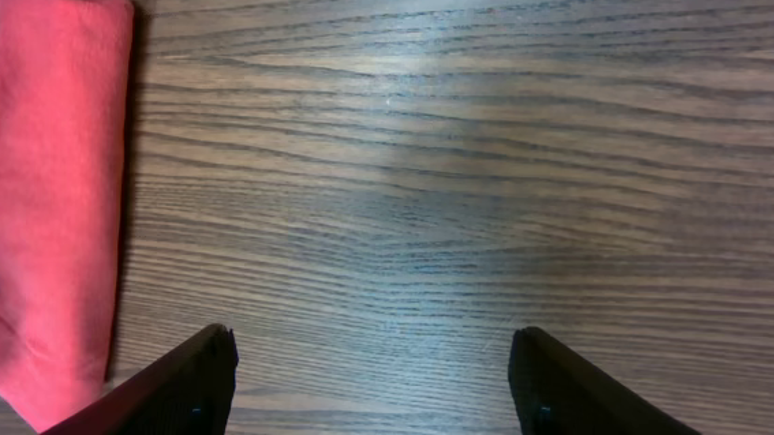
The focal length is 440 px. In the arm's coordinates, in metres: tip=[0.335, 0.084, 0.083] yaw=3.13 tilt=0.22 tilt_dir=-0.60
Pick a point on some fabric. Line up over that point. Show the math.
Fabric: at (34, 33)
Where the gripper would land: (414, 207)
Offset right in the picture ≈ -0.146 m
Offset up in the picture ≈ 0.068 m
Picture right, in the arm's axes = (cos(yaw), sin(yaw)) = (cos(3.13), sin(3.13)) = (-1.000, 0.012)
Picture up, in the arm's axes = (-sin(yaw), cos(yaw)) = (-0.012, -1.000)
Move = offset right * picture right + offset up * picture up = -0.146 * (-1.000, 0.012) + 0.068 * (-0.012, -1.000) = (0.145, -0.070) m
Target = tip + move = (0.335, 0.084) + (0.145, -0.070) = (0.480, 0.014) m
Length of the move = sqrt(0.145^2 + (-0.070)^2) = 0.161 m
Already lined up (within 0.02 m)? 0.161 >= 0.02, so no
